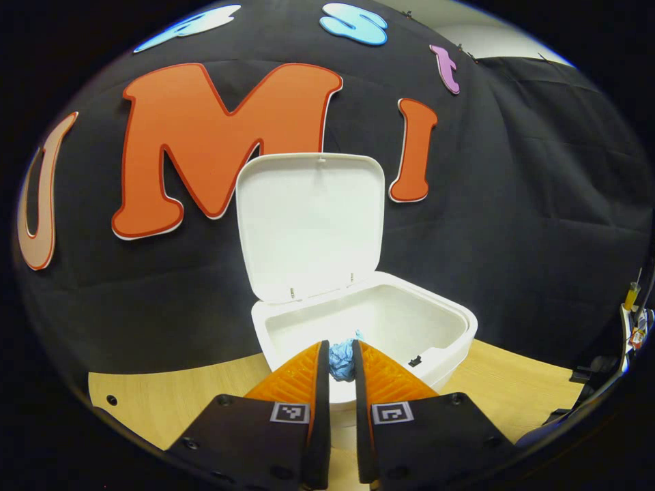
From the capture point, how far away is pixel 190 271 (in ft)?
0.98

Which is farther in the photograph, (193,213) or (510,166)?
(510,166)

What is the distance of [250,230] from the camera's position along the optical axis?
231mm

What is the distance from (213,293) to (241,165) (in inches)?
9.50

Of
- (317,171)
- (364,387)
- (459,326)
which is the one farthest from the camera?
(317,171)

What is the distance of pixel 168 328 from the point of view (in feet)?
0.98

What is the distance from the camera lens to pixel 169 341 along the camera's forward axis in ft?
1.00

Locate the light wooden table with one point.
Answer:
(177, 402)

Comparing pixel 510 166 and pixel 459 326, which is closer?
pixel 459 326

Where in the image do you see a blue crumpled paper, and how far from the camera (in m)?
(341, 365), 0.111 m

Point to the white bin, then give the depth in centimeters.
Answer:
[450,320], 21.0 centimeters

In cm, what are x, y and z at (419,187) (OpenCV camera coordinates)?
(22.4, -16.2, 48.3)

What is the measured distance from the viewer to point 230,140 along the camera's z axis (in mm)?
258

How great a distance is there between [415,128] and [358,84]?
0.605 feet

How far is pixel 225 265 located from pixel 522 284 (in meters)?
0.90

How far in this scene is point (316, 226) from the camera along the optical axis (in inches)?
10.71

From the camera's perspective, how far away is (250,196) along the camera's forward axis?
8.67 inches

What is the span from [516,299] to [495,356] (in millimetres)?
374

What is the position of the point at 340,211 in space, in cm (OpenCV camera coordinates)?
(1.6, -5.1, 28.2)

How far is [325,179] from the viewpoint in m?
0.26
